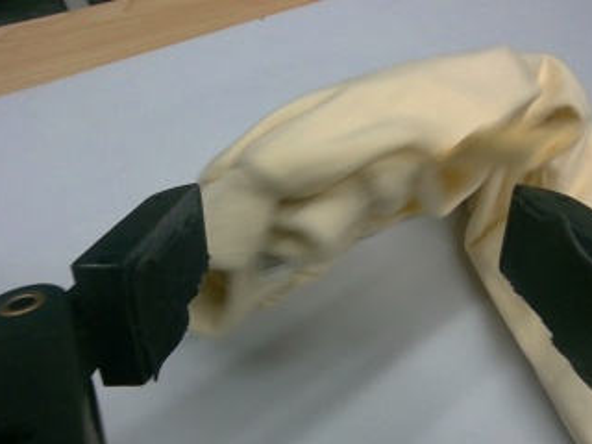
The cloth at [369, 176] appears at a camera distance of 0.12 m.
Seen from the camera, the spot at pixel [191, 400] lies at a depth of 0.17 m.
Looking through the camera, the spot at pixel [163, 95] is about 0.27 m away.
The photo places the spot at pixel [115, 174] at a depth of 0.23 m.
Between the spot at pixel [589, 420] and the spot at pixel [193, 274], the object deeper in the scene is the spot at pixel [589, 420].
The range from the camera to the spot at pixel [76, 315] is 0.07 m.
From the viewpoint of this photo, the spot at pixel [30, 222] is 0.21 m away.
